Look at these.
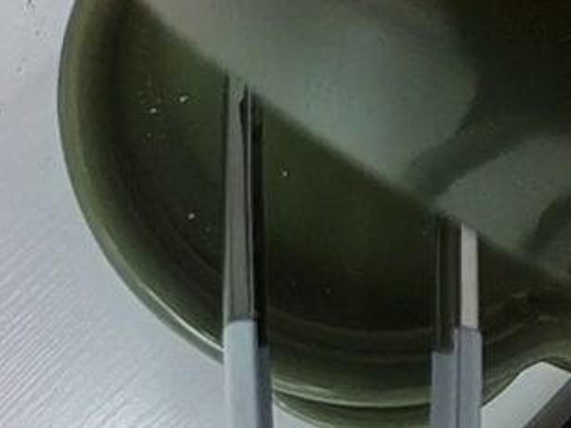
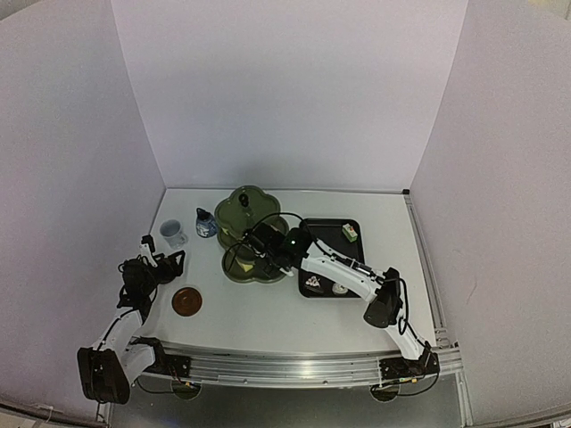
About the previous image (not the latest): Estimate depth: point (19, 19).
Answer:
about 10.5 in
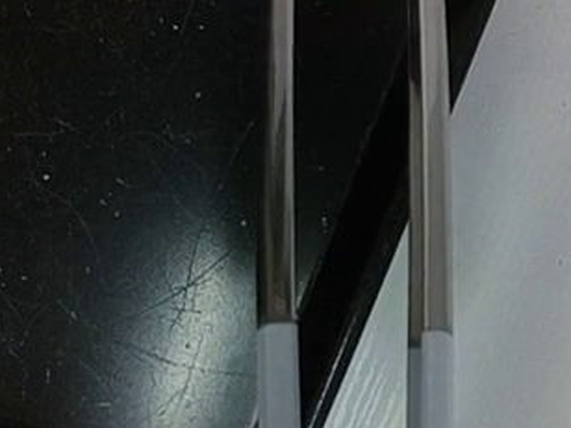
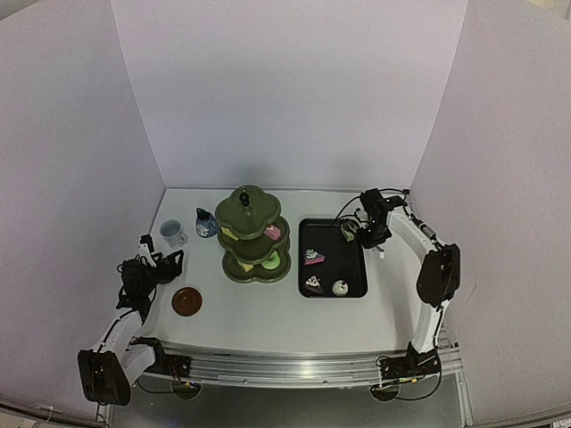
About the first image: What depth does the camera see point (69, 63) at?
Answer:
about 5.1 in
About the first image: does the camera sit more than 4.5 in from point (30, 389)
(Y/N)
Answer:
Y
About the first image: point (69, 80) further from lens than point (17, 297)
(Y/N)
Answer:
N
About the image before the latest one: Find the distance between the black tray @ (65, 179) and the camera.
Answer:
about 7.6 in
